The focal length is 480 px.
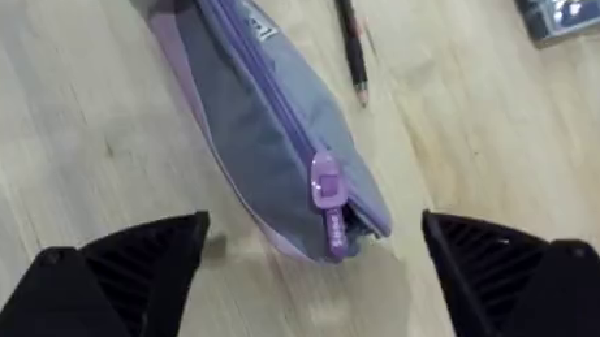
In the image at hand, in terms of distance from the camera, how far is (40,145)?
12.84 inches

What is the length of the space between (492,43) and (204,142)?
9.81 inches

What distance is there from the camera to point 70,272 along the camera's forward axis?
136mm

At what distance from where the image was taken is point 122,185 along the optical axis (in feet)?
1.09

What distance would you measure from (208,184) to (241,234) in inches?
1.71

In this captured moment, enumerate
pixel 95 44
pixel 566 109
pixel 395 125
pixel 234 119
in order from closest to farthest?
1. pixel 234 119
2. pixel 95 44
3. pixel 395 125
4. pixel 566 109

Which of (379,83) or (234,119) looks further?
(379,83)

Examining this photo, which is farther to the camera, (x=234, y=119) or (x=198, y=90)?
(x=198, y=90)

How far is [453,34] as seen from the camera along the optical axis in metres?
0.39

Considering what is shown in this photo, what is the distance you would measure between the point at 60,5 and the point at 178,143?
4.91 inches

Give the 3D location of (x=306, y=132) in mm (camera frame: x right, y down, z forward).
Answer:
(4, -20, 258)

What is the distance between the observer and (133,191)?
33.3 centimetres

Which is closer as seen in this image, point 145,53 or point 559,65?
point 145,53

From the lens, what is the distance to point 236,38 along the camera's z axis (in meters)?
0.26

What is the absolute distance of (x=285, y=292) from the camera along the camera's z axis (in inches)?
13.54

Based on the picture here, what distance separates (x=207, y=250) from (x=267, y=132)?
0.12 metres

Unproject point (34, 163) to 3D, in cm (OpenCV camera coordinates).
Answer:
(-17.8, -0.3, 32.4)

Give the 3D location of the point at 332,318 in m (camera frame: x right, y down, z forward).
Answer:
(0.024, 0.111, 0.348)

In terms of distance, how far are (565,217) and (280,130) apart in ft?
0.90

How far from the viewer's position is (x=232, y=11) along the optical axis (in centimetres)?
26.0

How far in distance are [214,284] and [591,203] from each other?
31.8 centimetres

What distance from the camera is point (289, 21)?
14.40 inches

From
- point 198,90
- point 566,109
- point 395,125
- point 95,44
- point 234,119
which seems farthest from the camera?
point 566,109
